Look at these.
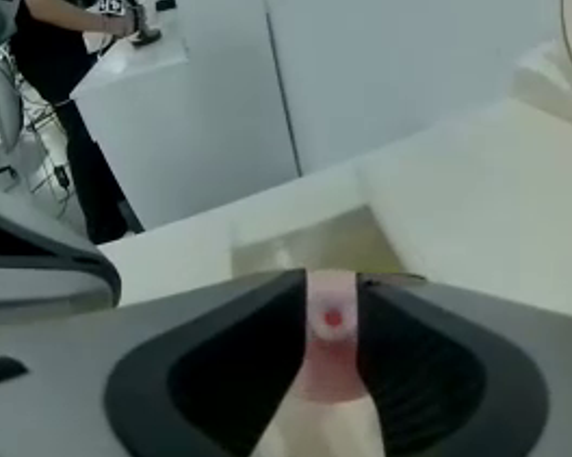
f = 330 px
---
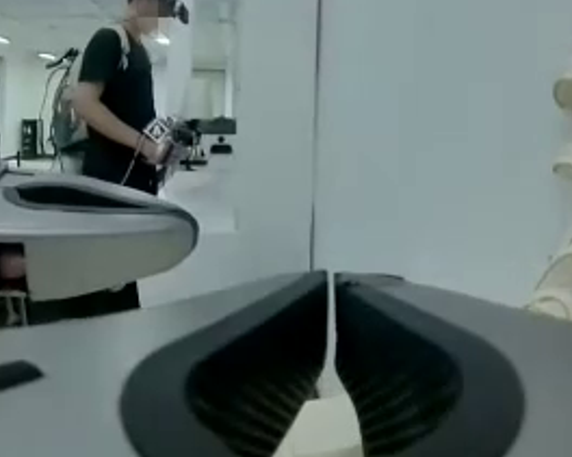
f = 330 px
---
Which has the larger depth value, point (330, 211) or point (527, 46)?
As for point (330, 211) and point (527, 46), the farther away is point (330, 211).

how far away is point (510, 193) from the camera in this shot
Point (510, 193) appears at a camera distance of 28.3 centimetres.

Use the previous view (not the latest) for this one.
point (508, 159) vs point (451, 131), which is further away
Ranking point (508, 159) and point (451, 131) by depth, the farther comes out as point (451, 131).

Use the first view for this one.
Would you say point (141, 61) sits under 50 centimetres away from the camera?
No.

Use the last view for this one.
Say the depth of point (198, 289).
The estimated depth of point (198, 289) from the camera is 116.2 centimetres.

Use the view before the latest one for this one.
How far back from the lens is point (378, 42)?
The camera sees point (378, 42) at a depth of 34.5 centimetres.

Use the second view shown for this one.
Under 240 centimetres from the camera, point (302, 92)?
Yes.

